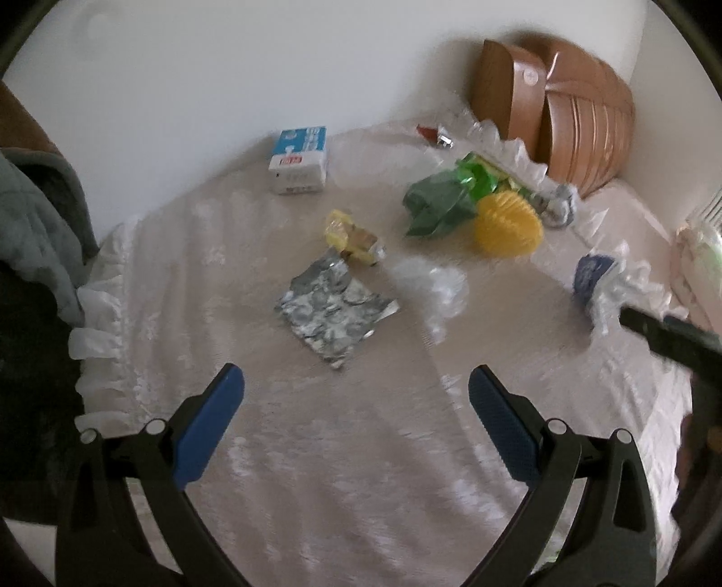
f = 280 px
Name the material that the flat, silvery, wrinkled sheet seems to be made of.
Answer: Metallic foil
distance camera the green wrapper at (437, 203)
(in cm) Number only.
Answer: 24.3
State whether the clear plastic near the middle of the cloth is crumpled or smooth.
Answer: Crumpled
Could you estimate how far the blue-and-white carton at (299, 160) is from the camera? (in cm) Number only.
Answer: 28.7
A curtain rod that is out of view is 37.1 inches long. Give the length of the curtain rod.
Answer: 37.1 inches
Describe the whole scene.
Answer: A pale, ruffle-edged cloth is spread over a surface against a white wall, with a small box, crumpled wrappers and a bumpy yellow object scattered on it. A brown padded item that looks like leather sits at the back right. Dark gripper fingers with blue pads reach in from the bottom, and another dark tool shows at the right edge.
